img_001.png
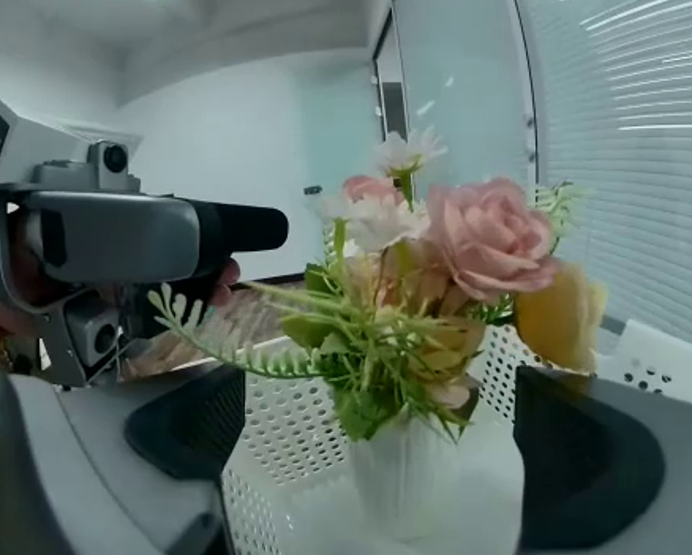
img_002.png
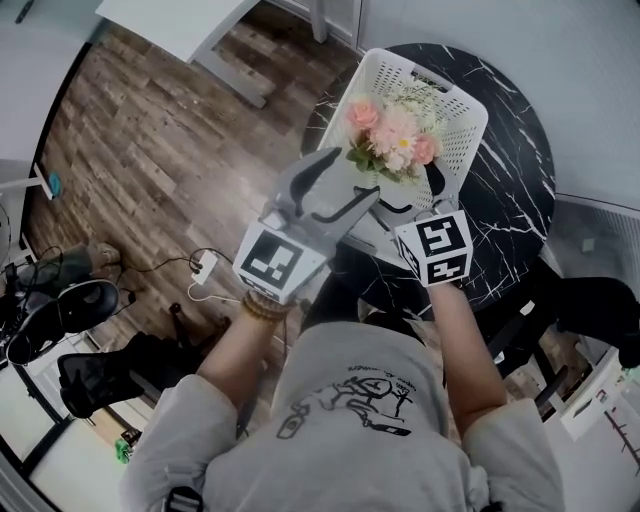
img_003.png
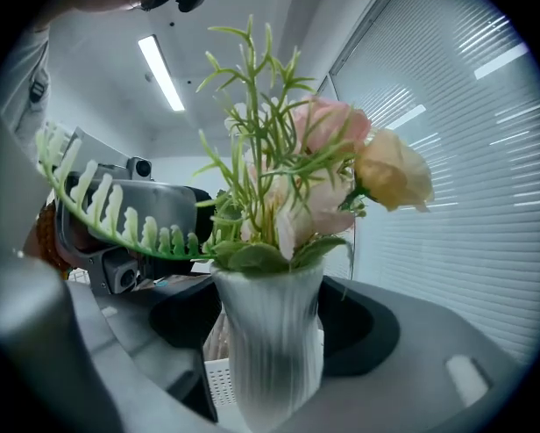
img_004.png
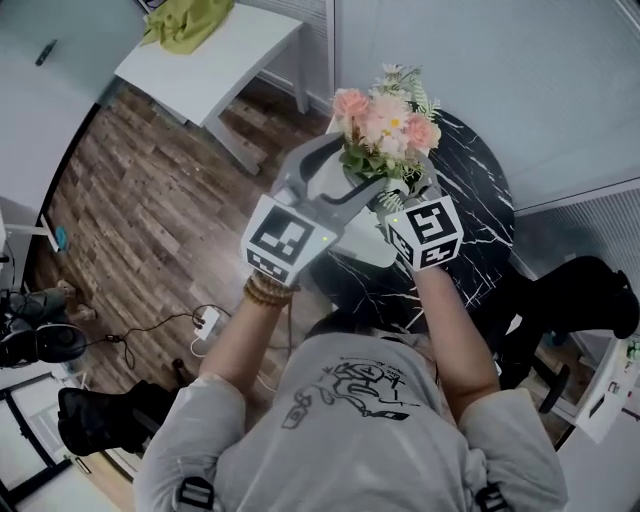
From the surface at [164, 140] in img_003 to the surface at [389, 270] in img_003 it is 456 centimetres.
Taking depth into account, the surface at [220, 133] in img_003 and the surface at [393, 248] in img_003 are 366 centimetres apart.
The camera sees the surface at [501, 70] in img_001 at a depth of 50 centimetres.
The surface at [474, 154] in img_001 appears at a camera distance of 79 centimetres.
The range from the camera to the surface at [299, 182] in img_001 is 259 centimetres.
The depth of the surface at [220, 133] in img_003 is 281 centimetres.
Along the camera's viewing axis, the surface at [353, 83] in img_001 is 215 centimetres out.
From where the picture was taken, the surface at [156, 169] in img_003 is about 260 centimetres away.
